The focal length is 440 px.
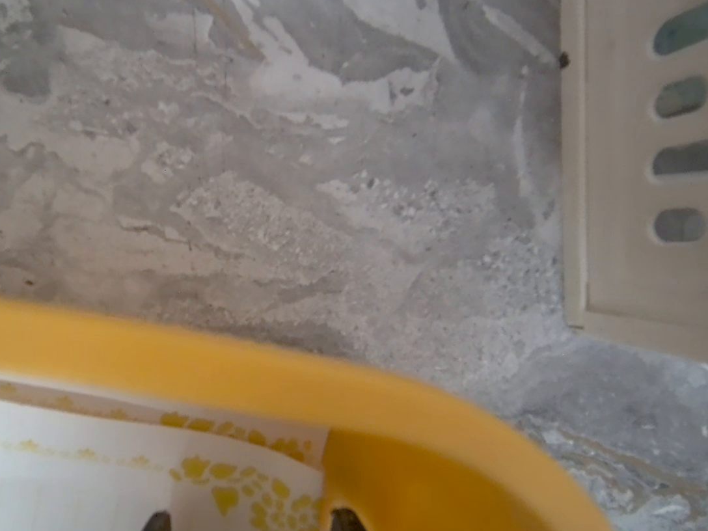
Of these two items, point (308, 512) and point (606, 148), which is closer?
point (308, 512)

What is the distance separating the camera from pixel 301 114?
10.7cm

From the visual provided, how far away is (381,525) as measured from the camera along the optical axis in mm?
104

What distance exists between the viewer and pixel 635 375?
0.475ft

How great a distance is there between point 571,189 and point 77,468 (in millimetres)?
138

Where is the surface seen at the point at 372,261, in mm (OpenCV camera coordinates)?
(3, -1, 115)

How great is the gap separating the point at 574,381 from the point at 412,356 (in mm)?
49

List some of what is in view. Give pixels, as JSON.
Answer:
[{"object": "box wall", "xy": [131, 335]}]

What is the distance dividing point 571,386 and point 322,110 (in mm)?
100

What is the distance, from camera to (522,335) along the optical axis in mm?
131

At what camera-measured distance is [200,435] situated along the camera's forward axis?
0.09 m

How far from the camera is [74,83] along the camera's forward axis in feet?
0.29

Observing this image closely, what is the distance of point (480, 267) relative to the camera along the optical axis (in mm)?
126

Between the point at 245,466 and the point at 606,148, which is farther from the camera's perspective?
the point at 606,148

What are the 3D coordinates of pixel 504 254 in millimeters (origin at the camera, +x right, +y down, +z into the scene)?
(38, -2, 128)

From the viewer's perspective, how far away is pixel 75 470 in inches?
3.29

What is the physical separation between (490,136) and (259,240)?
0.07 m

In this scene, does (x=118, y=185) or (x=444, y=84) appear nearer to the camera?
(x=118, y=185)
